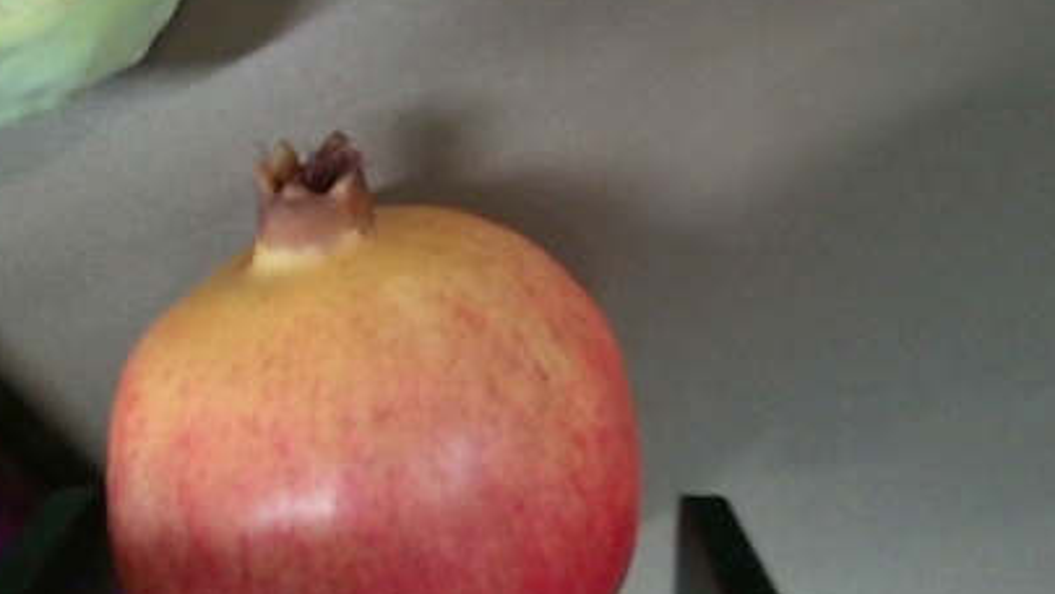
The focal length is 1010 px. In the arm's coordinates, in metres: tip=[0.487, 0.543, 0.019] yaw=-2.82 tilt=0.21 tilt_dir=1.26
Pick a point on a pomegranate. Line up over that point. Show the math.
Pomegranate: pixel (376, 483)
Where the gripper would land: (424, 440)
Offset right in the picture ≈ 0.006 m (measured parallel to the ground, though from here the point appears left of the landing spot)
Offset up in the picture ≈ 0.038 m (measured parallel to the ground, though from here the point appears below the landing spot)
Picture right, in the arm's axes = (cos(yaw), sin(yaw)) = (cos(-2.82), sin(-2.82)) = (-0.949, -0.316)
Picture up, in the arm's axes = (-sin(yaw), cos(yaw)) = (0.316, -0.949)
Move = offset right × picture right + offset up × picture up = 0.006 × (-0.949, -0.316) + 0.038 × (0.316, -0.949) = (0.006, -0.038) m
Target = tip + move = (0.487, 0.543) + (0.006, -0.038) = (0.493, 0.505) m
Length of the move = √(0.006² + (-0.038)²) = 0.038 m
Lined up before the move (within 0.02 m)? 0.038 ≥ 0.02, so no
